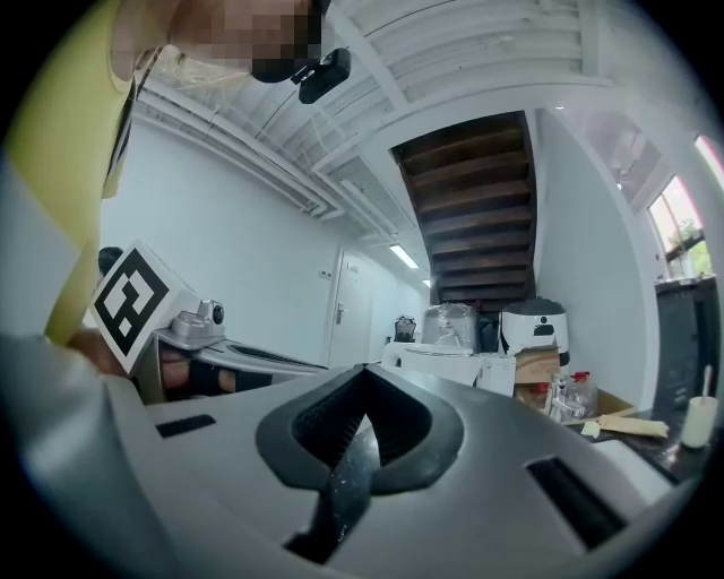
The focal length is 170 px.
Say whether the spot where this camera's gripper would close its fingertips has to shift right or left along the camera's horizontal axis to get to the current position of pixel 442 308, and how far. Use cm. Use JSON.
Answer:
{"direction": "right", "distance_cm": 75.5}

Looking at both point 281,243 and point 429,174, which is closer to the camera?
point 429,174

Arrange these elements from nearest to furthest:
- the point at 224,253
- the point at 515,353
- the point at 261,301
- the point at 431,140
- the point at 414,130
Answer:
the point at 515,353
the point at 414,130
the point at 431,140
the point at 224,253
the point at 261,301

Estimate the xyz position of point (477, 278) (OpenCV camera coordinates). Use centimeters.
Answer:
(156.1, -9.7, 205.7)

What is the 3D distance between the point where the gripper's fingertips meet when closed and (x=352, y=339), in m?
2.970

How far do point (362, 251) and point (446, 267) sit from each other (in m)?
1.707

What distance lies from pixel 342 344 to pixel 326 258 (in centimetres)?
141.6

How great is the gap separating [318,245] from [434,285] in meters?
1.861

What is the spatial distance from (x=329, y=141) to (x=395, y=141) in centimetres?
72.8

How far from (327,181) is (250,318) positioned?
1.775m

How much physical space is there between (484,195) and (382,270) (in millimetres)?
2762

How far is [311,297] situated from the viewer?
92.67 inches

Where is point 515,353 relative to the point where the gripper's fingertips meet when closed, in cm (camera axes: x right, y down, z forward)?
(98.3, 37.9, 72.7)

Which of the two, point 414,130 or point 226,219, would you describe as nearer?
point 414,130

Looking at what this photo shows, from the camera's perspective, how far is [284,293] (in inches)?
80.76

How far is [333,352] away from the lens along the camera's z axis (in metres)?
2.544

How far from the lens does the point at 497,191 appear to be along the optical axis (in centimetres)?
128.3

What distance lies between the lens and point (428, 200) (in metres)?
1.712

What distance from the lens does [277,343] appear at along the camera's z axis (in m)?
1.915

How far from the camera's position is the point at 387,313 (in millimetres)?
4027

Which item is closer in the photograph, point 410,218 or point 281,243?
point 281,243

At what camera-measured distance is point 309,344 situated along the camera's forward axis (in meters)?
2.253

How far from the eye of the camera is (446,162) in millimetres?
1369

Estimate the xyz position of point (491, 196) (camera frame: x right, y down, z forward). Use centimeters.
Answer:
(125.5, -87.6, 131.7)

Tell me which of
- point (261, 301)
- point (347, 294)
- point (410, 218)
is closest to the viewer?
point (261, 301)

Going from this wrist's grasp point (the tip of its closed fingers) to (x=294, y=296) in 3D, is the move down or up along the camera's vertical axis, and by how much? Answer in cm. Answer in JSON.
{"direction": "down", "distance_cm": 9.1}

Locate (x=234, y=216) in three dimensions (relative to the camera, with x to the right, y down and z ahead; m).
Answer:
(-1.466, -0.796, 1.610)
